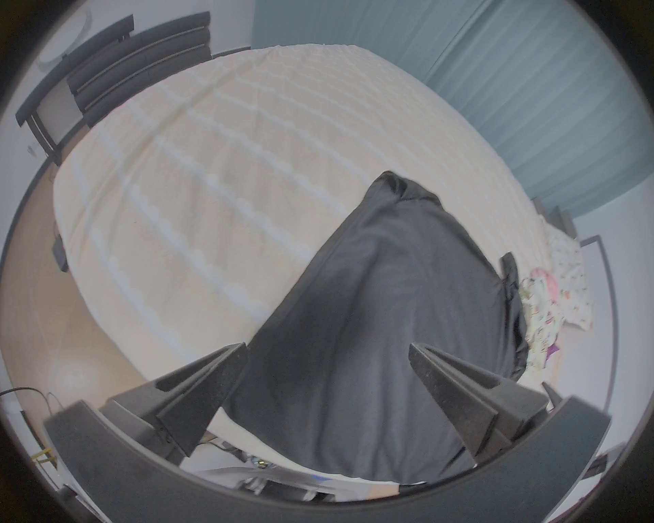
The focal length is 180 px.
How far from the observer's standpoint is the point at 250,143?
0.207 metres

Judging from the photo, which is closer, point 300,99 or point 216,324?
point 216,324

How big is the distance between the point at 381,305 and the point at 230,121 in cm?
34.1

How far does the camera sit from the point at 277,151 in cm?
21.5

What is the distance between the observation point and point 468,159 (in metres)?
0.423

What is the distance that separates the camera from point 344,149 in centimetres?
25.2

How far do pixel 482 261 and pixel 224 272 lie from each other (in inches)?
16.75

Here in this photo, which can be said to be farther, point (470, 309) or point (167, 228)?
point (470, 309)

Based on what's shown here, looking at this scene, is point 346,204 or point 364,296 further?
point 346,204

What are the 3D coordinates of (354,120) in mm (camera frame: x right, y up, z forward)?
(56, 278, 289)

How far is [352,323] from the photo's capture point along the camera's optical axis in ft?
0.589

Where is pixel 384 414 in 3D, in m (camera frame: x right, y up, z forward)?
(0.068, -0.180, 0.162)

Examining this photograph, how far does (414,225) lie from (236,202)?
23.9 cm

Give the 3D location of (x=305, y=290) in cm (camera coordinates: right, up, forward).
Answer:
(-2.0, -2.9, 17.3)

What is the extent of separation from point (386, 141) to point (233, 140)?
0.272 metres

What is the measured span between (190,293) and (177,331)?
0.040 metres

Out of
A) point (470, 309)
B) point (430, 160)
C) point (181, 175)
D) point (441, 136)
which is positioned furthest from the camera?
point (441, 136)

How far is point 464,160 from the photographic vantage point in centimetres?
40.5

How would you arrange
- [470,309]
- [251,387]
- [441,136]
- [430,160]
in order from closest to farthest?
[251,387] → [470,309] → [430,160] → [441,136]

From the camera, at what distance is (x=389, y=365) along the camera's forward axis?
180mm

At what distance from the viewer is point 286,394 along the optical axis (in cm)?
14.2

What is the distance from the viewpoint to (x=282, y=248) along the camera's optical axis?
18.5 centimetres

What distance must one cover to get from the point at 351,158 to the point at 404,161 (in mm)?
122
